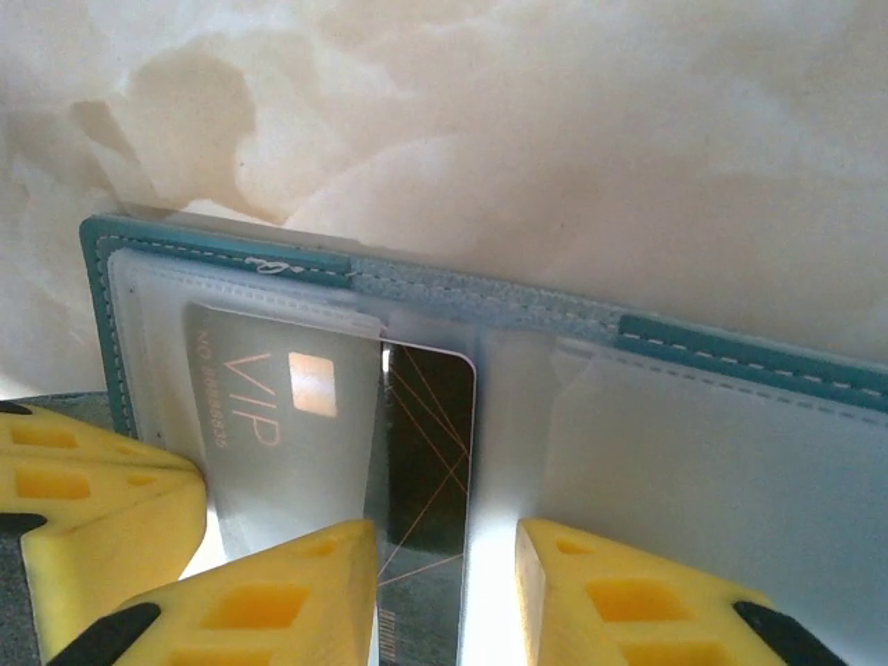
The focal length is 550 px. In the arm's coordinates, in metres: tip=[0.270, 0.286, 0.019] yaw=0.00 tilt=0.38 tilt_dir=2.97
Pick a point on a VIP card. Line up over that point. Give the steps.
VIP card: pixel (264, 403)
Spot straight below the gripper: (458, 525)
Error right in the picture ≈ -0.038 m
Error up in the picture ≈ 0.018 m
Picture right, in the arm's axes = (cos(yaw), sin(yaw)) = (cos(0.00), sin(0.00)) = (1.000, 0.000)
Picture up, in the arm's axes = (-sin(yaw), cos(yaw)) = (0.000, 1.000)
Move = error right × picture right + error up × picture up = -0.038 × (1.000, 0.000) + 0.018 × (0.000, 1.000) = (-0.038, 0.018) m
New position = tip + move = (0.270, 0.286) + (-0.038, 0.018) = (0.232, 0.304) m
Distance to move = √((-0.038)² + 0.018²) = 0.042 m
Lined up before the move (within 0.02 m)? 0.042 ≥ 0.02, so no
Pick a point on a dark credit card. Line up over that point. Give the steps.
Dark credit card: pixel (430, 444)
Spot straight below the gripper: (458, 525)
Error right in the picture ≈ -0.005 m
Error up in the picture ≈ 0.016 m
Picture right, in the arm's axes = (cos(yaw), sin(yaw)) = (cos(0.00), sin(0.00)) = (1.000, 0.000)
Picture up, in the arm's axes = (-sin(yaw), cos(yaw)) = (0.000, 1.000)
Move = error right × picture right + error up × picture up = -0.005 × (1.000, 0.000) + 0.016 × (0.000, 1.000) = (-0.005, 0.016) m
New position = tip + move = (0.270, 0.286) + (-0.005, 0.016) = (0.265, 0.302) m
Distance to move = √((-0.005)² + 0.016²) = 0.017 m
Lined up before the move (within 0.02 m)? 0.017 < 0.02, so yes
